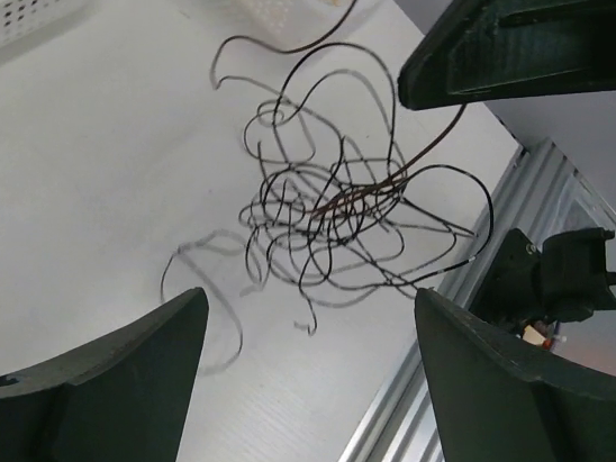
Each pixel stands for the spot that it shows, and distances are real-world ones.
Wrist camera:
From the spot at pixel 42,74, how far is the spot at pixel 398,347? It's about 42.8 cm.
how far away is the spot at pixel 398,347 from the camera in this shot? I'd estimate 46.7 cm.
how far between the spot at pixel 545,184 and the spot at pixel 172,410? About 70.6 cm.
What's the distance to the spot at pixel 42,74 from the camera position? Roughly 39.2 cm from the viewpoint.
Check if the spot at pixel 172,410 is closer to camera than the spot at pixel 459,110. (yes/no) yes
